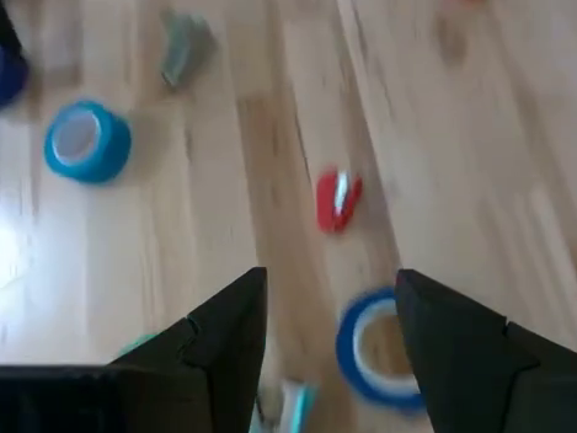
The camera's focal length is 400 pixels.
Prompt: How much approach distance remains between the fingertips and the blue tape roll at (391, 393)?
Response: Around 6.3 centimetres to go.

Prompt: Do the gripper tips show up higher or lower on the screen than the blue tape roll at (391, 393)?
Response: The gripper tips are higher in the photo.

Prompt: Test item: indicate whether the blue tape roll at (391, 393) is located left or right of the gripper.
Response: It's right for the blue tape roll at (391, 393).

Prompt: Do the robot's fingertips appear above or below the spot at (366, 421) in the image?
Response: The robot's fingertips appear above the spot at (366, 421) in the image.

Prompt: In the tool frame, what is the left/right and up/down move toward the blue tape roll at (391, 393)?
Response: It's 3.7 centimetres right and 9.3 centimetres down in the gripper's frame.

